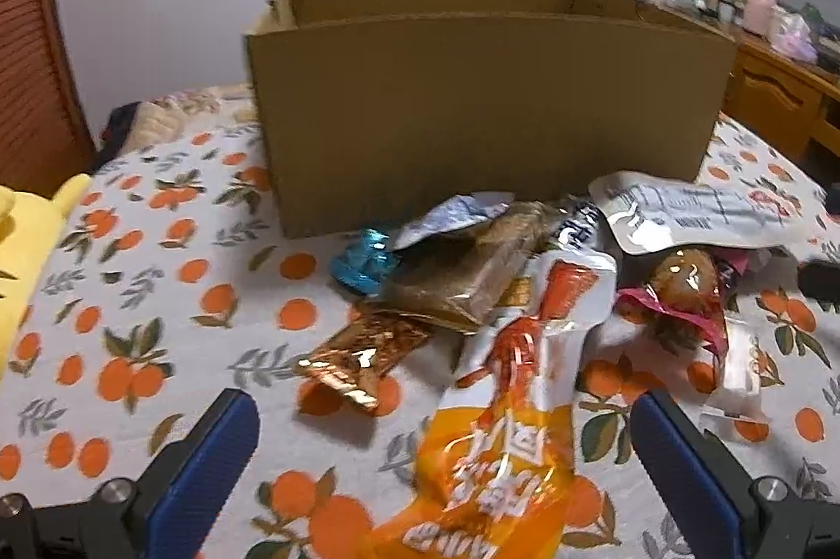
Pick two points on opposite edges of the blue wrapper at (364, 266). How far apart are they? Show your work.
Actual size ≈ 3.1 cm
Edge pixels: (344, 288), (388, 243)
Apparent size = sqrt((388 - 344)^2 + (288 - 243)^2) = 63 px
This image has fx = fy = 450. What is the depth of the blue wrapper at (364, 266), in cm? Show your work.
Depth = focal length * actual size / apparent size = 450 * 3.1 / 63 = 22.1 cm
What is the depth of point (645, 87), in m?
0.242
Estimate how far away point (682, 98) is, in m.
0.255
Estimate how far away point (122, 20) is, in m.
1.401
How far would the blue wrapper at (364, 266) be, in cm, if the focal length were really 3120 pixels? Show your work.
Depth = focal length * actual size / apparent size = 3120 * 3.1 / 63 = 153.5 cm
